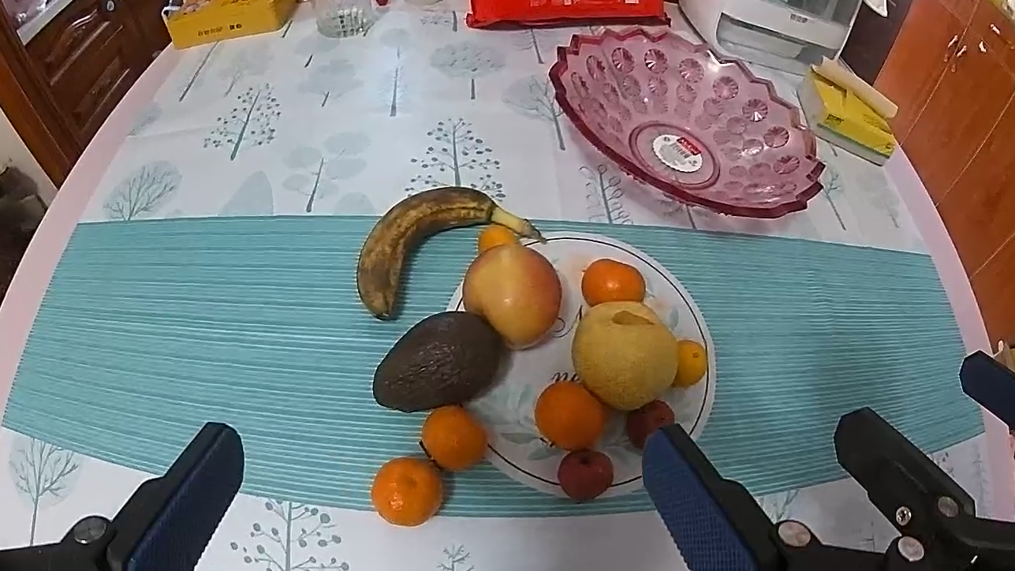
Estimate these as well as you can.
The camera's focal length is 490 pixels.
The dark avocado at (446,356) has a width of 3.0 in.
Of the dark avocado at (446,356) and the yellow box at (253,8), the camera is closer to the dark avocado.
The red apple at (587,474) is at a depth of 10.1 in.
